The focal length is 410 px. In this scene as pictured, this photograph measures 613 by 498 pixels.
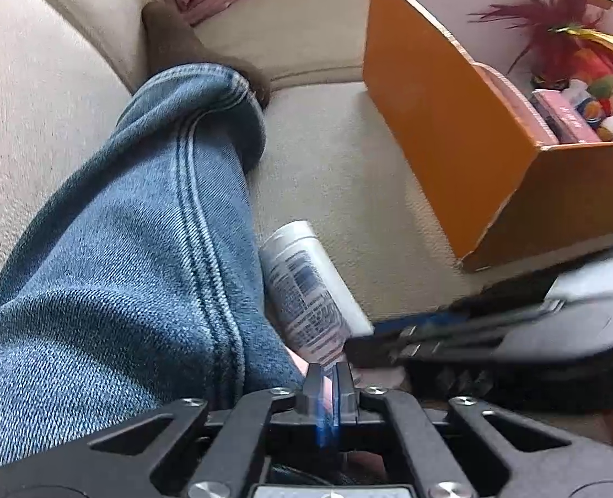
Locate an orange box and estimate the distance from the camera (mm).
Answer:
[484,149], 198 mm

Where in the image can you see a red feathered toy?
(566, 33)

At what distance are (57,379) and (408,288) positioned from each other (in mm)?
206

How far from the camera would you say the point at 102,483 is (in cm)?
5.6

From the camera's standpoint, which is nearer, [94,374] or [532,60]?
[94,374]

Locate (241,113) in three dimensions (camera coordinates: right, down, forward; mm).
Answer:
(-43, -89, 258)

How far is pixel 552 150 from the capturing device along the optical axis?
0.156 meters

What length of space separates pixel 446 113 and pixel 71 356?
22.7 centimetres

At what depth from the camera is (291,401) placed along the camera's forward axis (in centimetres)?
10.4

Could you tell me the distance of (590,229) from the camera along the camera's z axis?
24.2 cm

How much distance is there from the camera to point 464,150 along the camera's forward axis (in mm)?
218

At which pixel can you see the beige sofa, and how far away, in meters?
[318, 138], 0.327 meters

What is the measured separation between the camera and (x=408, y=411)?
89 millimetres

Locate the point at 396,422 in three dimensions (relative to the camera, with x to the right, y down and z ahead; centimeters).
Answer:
(2.0, 3.8, 8.4)

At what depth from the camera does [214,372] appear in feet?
0.420

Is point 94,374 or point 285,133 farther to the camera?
point 285,133

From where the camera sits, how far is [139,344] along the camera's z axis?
121 mm

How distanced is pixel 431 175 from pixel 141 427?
0.799 ft

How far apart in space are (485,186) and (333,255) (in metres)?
0.108

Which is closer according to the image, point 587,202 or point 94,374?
point 94,374
